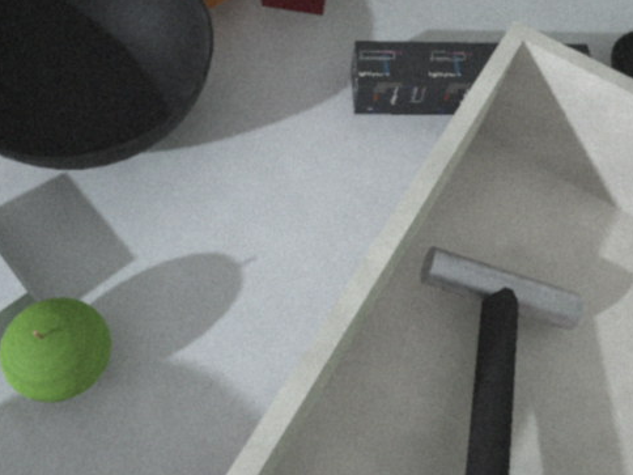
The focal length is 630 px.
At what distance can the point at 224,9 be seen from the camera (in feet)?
1.825

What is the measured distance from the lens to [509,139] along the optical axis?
49.7cm

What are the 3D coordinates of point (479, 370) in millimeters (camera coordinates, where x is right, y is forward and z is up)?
(103, 400, -84)

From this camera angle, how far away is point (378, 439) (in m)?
0.418

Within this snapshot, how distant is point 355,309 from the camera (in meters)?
0.329

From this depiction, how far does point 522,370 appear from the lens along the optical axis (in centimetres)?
43.9

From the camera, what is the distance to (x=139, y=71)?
1.710ft

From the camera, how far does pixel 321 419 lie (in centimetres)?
42.2

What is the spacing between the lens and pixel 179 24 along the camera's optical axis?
50.1 cm

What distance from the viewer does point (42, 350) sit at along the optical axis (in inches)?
14.87
